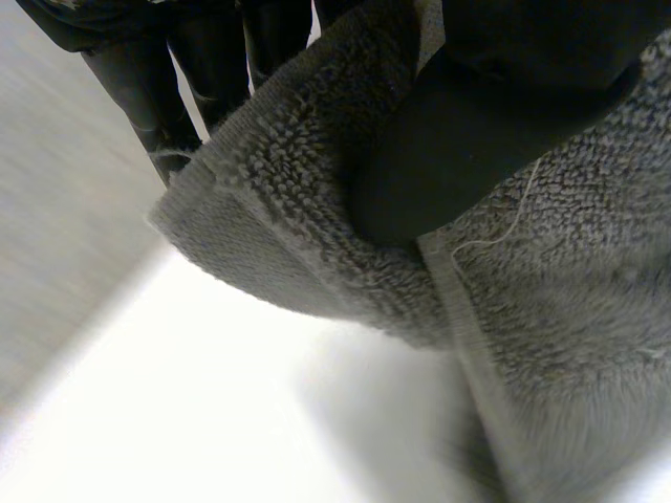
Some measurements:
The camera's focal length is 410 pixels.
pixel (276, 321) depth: 39.7 cm.
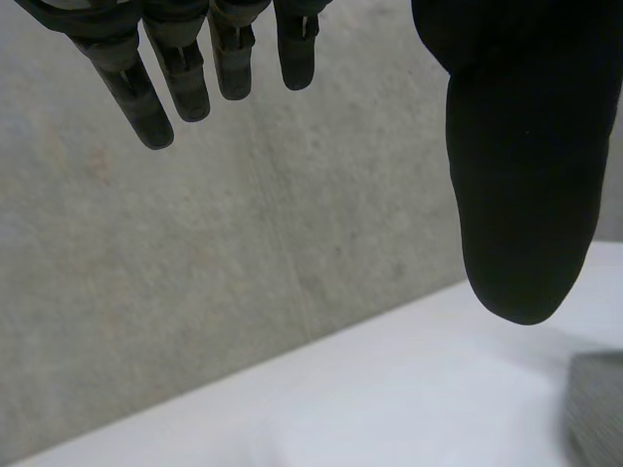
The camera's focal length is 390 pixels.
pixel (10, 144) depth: 57.1 cm.
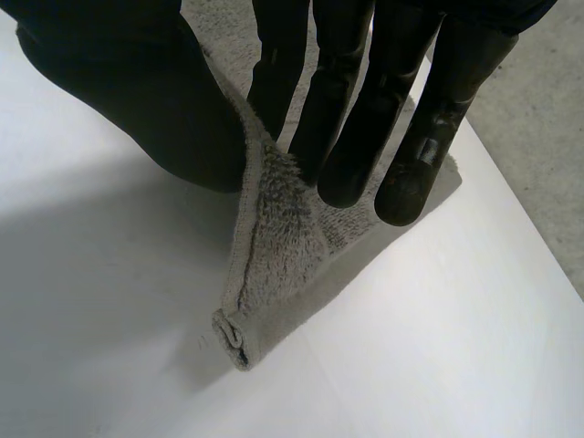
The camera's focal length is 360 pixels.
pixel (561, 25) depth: 49.7 cm.
